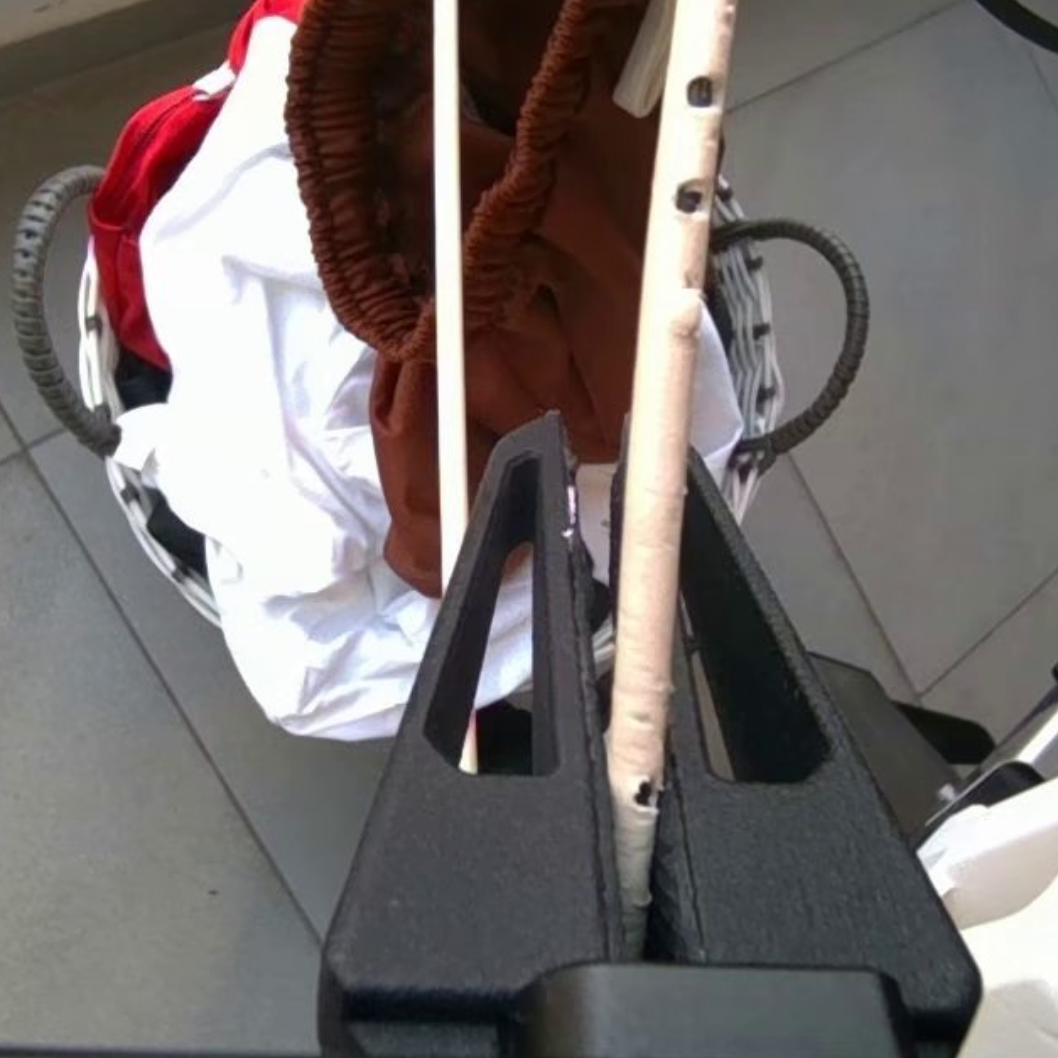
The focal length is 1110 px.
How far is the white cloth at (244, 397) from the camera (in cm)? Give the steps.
True span ~ 25.6 cm
Endpoints: (187, 165), (330, 738)
Apparent span = sqrt((330 - 187)**2 + (738 - 165)**2) = 591 px
Distance from the camera = focal length * true span / apparent span = 1110 * 25.6 / 591 = 48.1 cm
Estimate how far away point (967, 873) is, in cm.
48.4
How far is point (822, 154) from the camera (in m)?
1.141
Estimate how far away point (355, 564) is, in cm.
48.9
